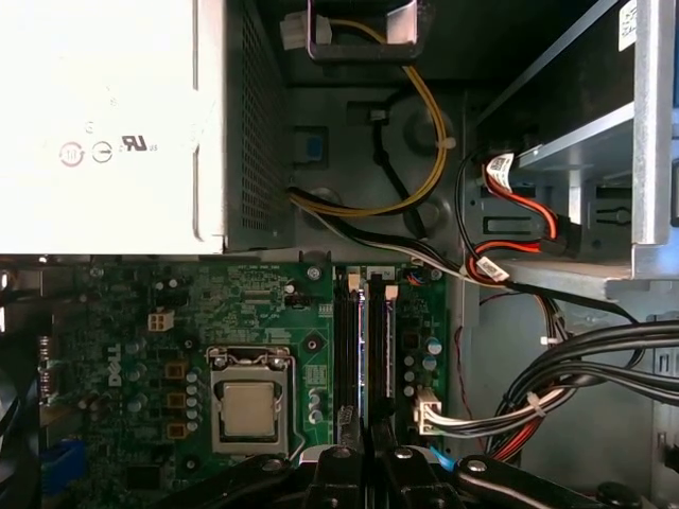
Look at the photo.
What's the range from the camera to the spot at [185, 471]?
10 inches.
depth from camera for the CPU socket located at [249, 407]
10 inches.
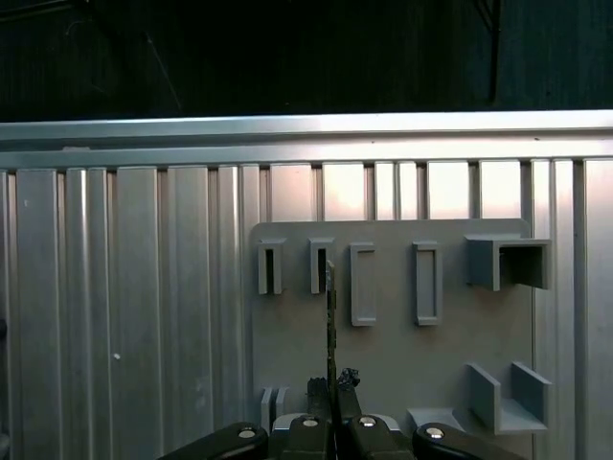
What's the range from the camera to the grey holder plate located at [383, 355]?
11 inches.
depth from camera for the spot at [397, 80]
43 inches.
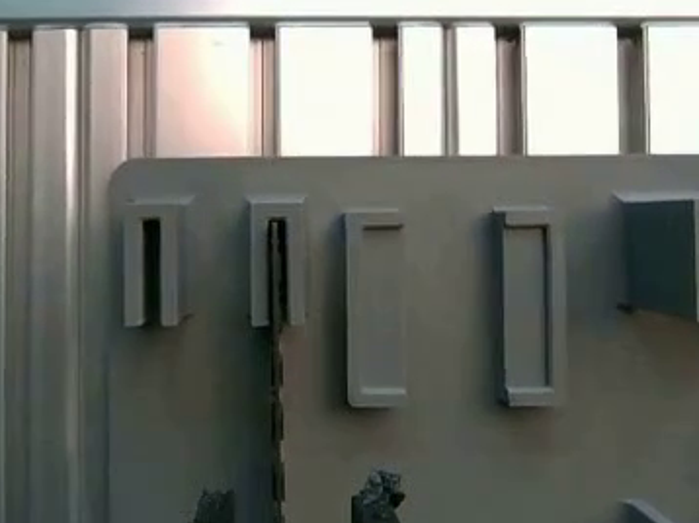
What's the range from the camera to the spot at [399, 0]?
10 inches.
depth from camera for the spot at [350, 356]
9 inches.
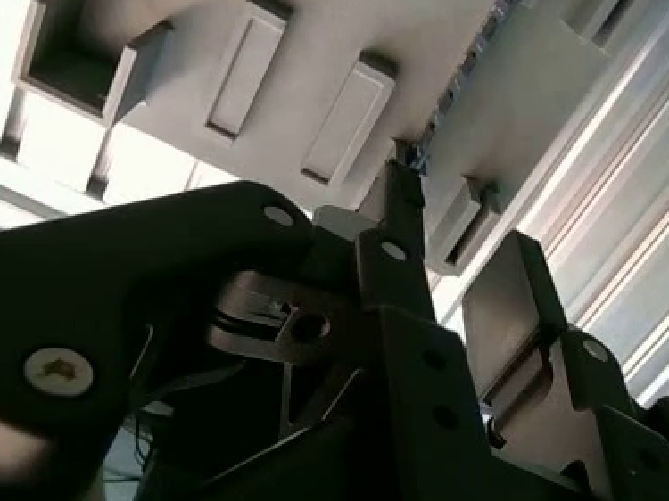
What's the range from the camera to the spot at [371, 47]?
11 inches.
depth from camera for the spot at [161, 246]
4 inches.
